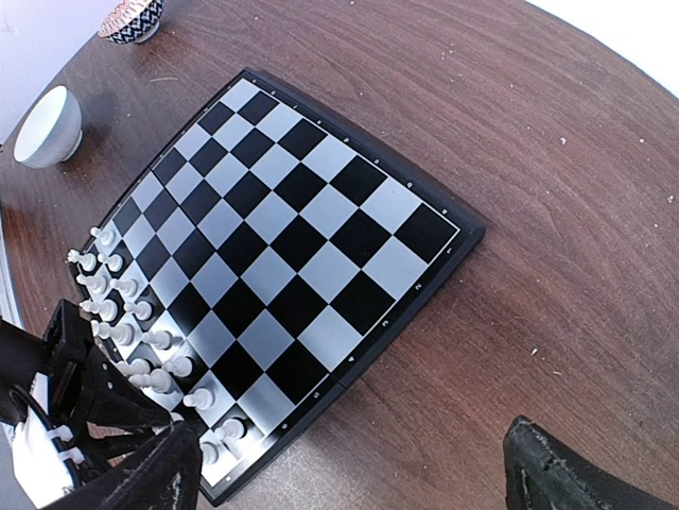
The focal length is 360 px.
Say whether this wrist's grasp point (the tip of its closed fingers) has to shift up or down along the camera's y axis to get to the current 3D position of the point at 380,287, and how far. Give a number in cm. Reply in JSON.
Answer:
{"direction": "up", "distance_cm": 3.2}

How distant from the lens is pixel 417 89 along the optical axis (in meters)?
0.295

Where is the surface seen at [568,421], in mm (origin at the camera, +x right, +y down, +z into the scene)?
(153, 116, 195)

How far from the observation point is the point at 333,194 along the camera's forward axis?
0.855ft

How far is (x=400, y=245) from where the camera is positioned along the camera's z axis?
240 millimetres

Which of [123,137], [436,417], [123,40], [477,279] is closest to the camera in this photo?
[436,417]

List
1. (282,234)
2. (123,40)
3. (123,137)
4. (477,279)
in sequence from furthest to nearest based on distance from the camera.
(123,40), (123,137), (282,234), (477,279)

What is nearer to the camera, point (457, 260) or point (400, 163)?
point (457, 260)

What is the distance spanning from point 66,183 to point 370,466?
1.572 feet

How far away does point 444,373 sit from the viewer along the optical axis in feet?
0.738

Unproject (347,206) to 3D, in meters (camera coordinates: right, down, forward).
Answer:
(0.002, -0.032, 0.256)

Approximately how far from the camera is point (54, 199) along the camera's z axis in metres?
0.370

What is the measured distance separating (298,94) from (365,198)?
0.142m

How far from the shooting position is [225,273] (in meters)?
0.260

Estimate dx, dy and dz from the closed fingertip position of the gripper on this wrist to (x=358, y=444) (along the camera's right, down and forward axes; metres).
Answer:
(0.007, 0.076, 0.130)

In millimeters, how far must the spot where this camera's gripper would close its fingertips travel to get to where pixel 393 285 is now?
148

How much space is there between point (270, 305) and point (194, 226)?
0.098m

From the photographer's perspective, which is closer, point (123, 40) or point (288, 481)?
point (288, 481)

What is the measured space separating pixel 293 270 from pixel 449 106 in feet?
0.619

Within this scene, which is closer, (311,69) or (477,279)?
(477,279)

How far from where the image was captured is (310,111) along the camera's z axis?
11.41 inches

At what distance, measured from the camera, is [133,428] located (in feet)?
0.598

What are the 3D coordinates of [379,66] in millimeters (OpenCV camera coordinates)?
(33, -177, 312)

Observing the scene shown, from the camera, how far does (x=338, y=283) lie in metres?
0.241

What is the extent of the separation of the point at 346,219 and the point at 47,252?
38.6cm

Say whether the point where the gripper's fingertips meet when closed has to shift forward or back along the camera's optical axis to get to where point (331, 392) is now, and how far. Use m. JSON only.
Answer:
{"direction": "forward", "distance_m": 0.129}

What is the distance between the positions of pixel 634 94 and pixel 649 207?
128 millimetres
